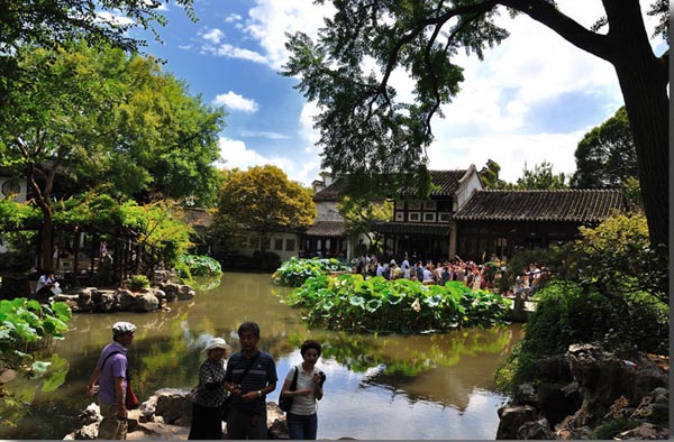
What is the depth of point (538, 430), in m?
4.031
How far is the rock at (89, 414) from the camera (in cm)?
522.7
